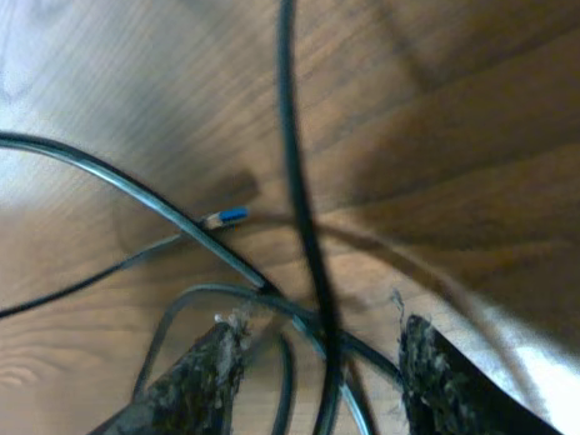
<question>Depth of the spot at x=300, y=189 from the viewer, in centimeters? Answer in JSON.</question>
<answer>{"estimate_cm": 14.6}</answer>
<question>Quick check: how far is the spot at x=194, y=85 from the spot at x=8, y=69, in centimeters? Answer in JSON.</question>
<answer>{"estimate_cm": 26.6}</answer>
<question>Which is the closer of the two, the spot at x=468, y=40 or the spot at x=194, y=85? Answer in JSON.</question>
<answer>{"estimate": "spot at x=468, y=40"}</answer>
